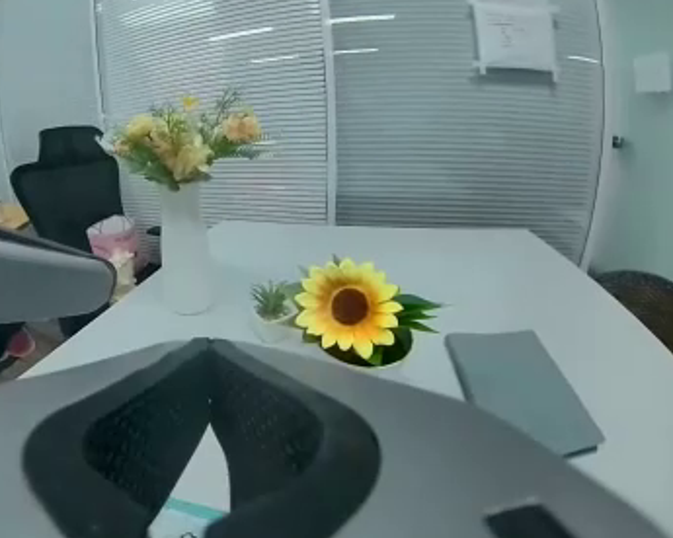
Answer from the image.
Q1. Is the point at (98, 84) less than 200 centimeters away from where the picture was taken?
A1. Yep.

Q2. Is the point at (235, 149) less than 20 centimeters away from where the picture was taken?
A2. Nope.

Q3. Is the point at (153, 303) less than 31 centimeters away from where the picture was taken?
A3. Nope.

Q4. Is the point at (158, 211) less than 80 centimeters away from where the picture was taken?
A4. Nope.

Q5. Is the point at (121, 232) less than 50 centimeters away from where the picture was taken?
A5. Nope.

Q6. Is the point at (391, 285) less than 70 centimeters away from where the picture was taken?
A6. Yep.

